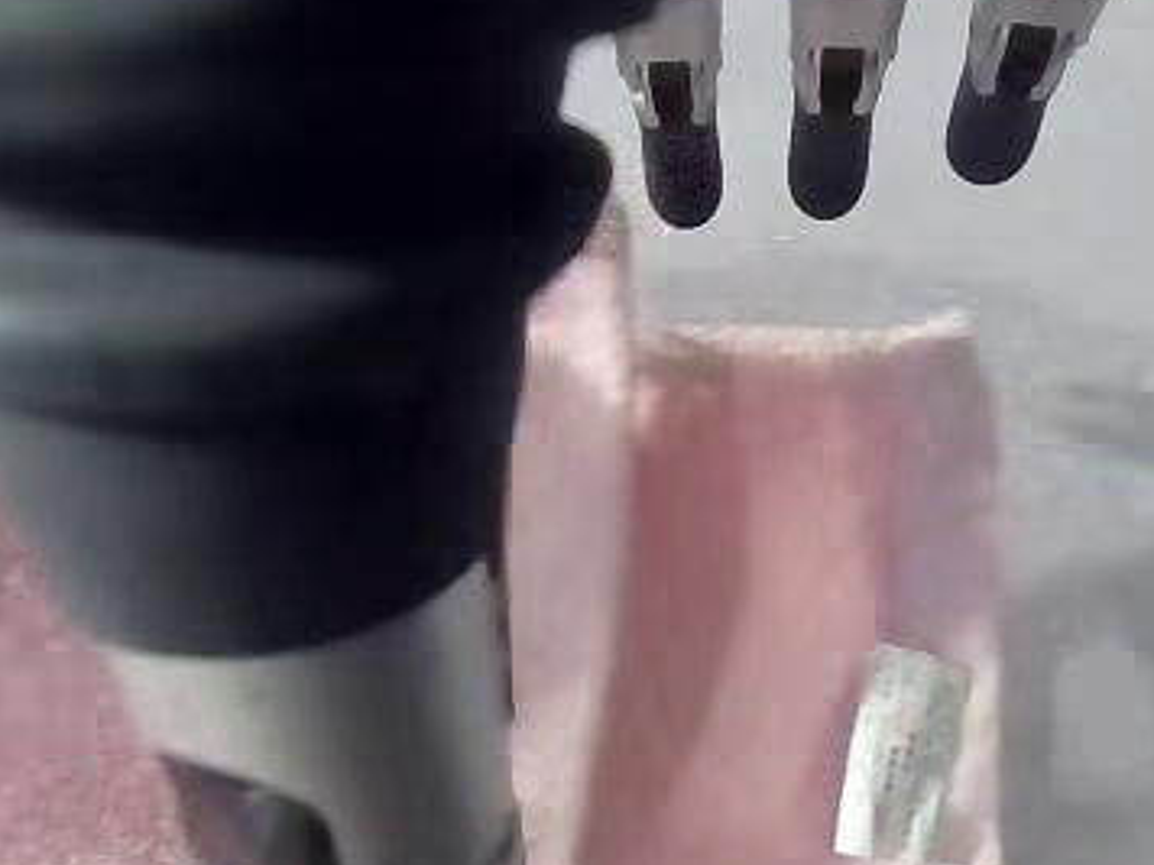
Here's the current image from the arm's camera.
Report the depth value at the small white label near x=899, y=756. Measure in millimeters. Roughly 178 mm.
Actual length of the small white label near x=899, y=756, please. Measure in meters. around 0.04 m
